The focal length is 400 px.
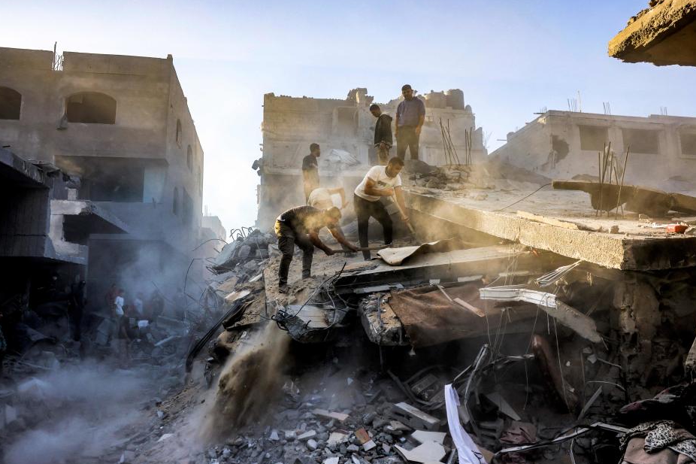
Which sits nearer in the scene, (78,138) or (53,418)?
(53,418)

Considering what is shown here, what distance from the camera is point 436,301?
16.1 ft

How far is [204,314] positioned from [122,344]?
6.60ft

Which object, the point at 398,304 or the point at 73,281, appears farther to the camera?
the point at 73,281

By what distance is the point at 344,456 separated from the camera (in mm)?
3846

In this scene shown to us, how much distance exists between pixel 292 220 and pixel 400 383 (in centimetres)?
283

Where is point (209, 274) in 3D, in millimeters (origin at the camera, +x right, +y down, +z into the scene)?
(-7470, 2265, 21644)

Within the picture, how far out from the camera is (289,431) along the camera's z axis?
14.4 ft

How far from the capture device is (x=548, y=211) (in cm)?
602

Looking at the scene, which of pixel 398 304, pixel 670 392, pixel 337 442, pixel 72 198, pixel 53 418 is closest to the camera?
pixel 670 392

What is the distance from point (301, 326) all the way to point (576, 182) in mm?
4299

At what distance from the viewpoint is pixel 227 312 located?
7.74 meters

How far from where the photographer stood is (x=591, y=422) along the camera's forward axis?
3.78m

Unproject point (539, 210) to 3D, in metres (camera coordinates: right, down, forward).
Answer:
(2.89, -0.32, 6.12)

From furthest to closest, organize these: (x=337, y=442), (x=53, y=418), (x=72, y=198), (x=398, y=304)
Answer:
(x=72, y=198) > (x=53, y=418) > (x=398, y=304) > (x=337, y=442)

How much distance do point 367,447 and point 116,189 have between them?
1694 centimetres

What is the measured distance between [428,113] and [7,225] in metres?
21.6

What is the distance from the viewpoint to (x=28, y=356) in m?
7.43

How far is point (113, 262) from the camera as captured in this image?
15.0 meters

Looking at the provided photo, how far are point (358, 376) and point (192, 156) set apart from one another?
2028 cm

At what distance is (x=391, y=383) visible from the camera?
4.93 meters

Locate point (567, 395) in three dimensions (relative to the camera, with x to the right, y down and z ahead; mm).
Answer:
(2168, 1608, 3993)

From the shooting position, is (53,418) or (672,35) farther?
(53,418)
